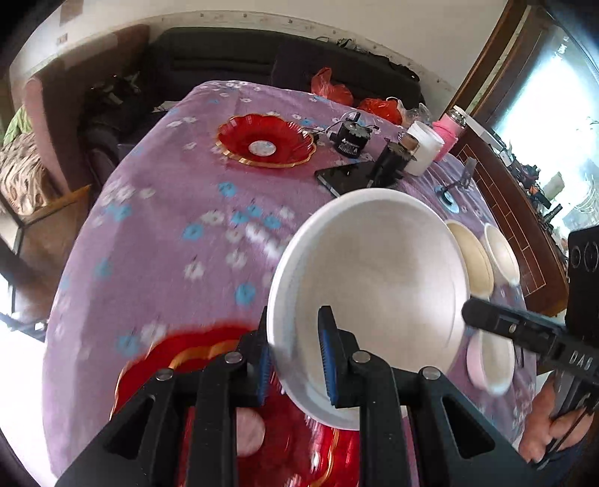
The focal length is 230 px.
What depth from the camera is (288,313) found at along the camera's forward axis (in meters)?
0.107

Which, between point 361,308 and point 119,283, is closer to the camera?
point 361,308

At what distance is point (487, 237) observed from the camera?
410 millimetres

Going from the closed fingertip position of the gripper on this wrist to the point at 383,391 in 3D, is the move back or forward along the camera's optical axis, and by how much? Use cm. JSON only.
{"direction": "back", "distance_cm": 7.2}

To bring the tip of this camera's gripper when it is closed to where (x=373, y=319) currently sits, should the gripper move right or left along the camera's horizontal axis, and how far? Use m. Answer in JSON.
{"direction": "right", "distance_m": 0.055}

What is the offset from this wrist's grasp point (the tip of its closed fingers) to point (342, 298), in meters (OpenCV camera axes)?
(0.030, -0.003, 0.023)

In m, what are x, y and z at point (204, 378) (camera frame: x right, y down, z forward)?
(-0.031, 0.042, 0.064)

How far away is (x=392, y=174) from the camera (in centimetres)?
44.9

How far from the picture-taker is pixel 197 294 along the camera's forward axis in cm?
23.3

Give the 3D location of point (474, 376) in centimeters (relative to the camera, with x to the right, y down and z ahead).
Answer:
(27.3, 19.3, 24.1)

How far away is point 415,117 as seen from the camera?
1138 mm

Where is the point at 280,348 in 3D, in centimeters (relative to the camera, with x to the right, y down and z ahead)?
(-0.8, 4.4, 9.9)

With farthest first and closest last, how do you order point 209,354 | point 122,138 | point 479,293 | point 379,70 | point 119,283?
point 379,70
point 122,138
point 479,293
point 119,283
point 209,354

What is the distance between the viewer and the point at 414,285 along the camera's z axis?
16.0 centimetres

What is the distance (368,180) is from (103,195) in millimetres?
462

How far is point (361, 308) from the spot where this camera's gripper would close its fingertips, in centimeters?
5.3

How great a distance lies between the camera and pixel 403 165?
43.0 centimetres

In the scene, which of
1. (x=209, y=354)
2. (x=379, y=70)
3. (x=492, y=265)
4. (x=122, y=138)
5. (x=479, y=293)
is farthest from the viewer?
(x=379, y=70)

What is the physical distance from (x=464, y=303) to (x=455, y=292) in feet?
0.037

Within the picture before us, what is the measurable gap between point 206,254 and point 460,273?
0.853ft

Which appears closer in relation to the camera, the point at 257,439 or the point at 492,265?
the point at 257,439

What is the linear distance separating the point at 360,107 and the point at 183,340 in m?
1.420

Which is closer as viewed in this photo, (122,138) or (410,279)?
(410,279)

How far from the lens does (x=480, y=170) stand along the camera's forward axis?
3.461ft

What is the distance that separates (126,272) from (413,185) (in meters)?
0.561

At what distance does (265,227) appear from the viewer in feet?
0.987

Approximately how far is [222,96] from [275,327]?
60.0 cm
